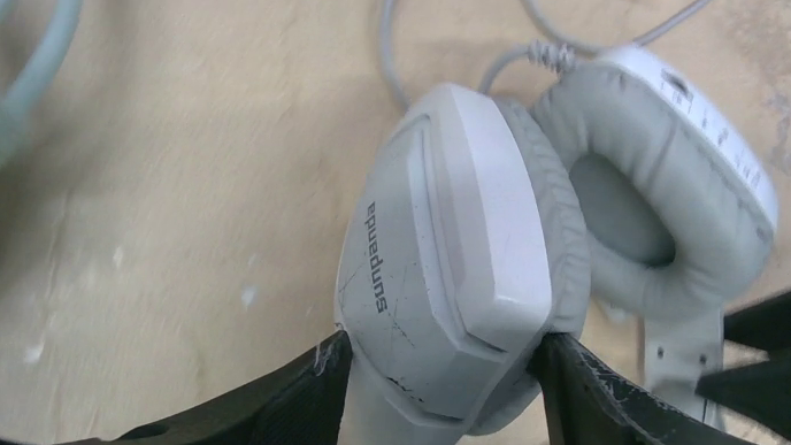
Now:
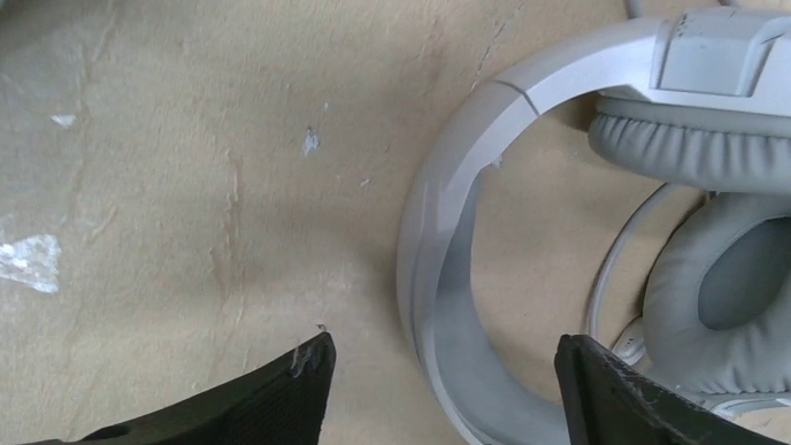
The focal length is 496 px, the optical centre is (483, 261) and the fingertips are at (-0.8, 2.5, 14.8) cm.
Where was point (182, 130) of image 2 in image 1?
[135, 325]
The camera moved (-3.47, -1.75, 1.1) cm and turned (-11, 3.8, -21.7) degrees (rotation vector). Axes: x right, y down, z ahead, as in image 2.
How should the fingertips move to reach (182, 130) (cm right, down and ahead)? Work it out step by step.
Same point in image 1: (135, 325)
Lens distortion: small
With the camera's turn undone = (135, 325) rotated by (11, -3.8, 21.7) degrees = (96, 83)
Disparity in x = 96 - 182 = -86 px
Pixels from centre = 96 - 483 = -387 px
Depth = (focal length * move right - pixels from centre * move ahead) / disparity = (496 * (-3.47) - (-387) * 1.1) / (-86) = (-1721.12 - (-425.7)) / (-86) = -1295.42 / (-86) = 15.1 cm
Right of the camera = (x - centre x) * depth / focal length = (182 - 483) * 15.1 / 496 = -9.2 cm
Down from the camera = (y - centre y) * depth / focal length = (130 - 261) * 15.1 / 496 = -4.0 cm
From the fingertips = (right, down, depth) - fingertips = (-9.2, -4.0, 15.1) - (-0.8, 2.5, 14.8) = (-8.4, -6.5, 0.3) cm
Is that point where the fingertips would close? no
